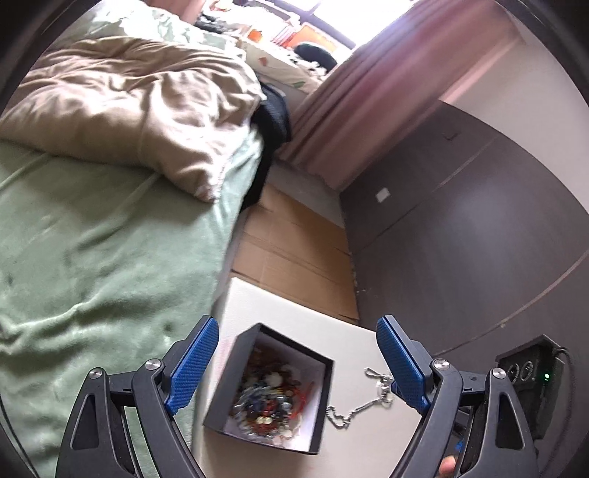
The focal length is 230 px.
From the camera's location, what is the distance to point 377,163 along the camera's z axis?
1.513m

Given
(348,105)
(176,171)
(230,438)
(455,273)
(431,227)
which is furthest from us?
(348,105)

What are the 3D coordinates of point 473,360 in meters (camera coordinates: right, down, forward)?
(0.607, 0.359, 0.534)

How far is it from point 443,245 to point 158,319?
3.383 ft

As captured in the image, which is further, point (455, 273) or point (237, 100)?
point (455, 273)

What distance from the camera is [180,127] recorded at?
0.285 meters

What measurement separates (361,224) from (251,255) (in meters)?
0.801

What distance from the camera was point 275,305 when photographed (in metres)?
0.313

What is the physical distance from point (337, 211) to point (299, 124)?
0.690 m

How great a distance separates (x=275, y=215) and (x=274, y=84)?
923 millimetres

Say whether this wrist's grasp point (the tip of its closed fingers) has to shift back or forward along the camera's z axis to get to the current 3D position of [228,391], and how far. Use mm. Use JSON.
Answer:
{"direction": "forward", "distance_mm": 35}

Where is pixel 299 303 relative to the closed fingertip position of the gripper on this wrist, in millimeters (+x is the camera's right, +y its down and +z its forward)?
(12, 168, 814)

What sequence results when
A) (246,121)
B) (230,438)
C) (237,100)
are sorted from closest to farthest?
(230,438), (237,100), (246,121)

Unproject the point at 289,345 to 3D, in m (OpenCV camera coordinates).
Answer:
(-0.007, 0.098, 0.231)

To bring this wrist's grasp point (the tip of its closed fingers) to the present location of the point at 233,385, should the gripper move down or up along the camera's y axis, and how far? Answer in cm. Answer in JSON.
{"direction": "down", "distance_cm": 7.8}

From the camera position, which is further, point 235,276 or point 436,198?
point 436,198

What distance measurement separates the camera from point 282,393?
0.217 meters

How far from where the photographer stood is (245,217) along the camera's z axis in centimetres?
104.6

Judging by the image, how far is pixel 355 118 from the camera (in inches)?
50.28

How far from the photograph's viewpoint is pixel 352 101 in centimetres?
118.1

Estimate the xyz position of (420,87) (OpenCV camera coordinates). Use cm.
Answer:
(82.8, -111.8, 102.2)

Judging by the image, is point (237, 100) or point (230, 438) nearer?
point (230, 438)

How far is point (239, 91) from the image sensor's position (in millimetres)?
490

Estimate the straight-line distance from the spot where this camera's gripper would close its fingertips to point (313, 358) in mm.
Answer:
136

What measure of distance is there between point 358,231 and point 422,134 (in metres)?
0.837

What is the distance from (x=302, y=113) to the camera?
124.9 centimetres

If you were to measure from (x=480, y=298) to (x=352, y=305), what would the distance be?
657mm
